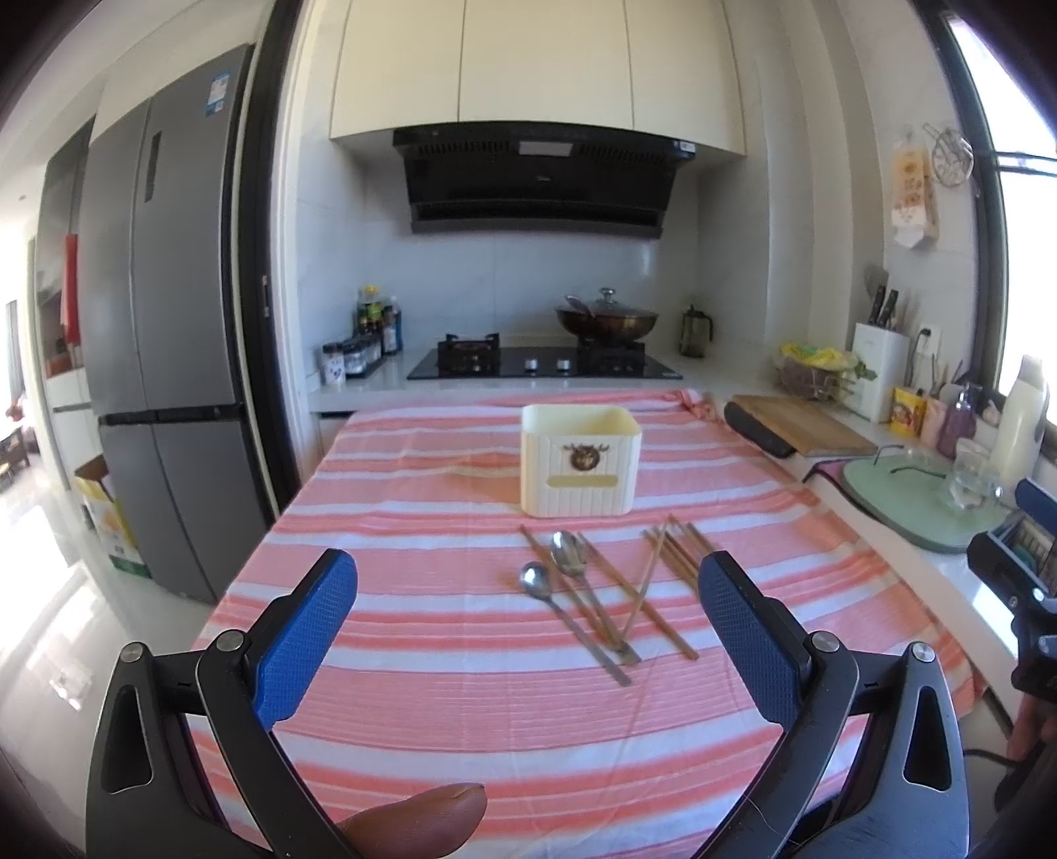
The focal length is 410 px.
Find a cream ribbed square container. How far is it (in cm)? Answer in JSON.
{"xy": [578, 451], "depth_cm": 52.5}
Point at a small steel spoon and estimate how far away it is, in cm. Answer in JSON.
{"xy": [534, 573], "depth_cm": 42.4}
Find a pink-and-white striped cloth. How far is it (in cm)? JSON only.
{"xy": [449, 675], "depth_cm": 31.7}
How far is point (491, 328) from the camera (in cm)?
148.9
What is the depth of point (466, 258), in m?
1.382
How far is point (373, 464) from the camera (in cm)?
70.6
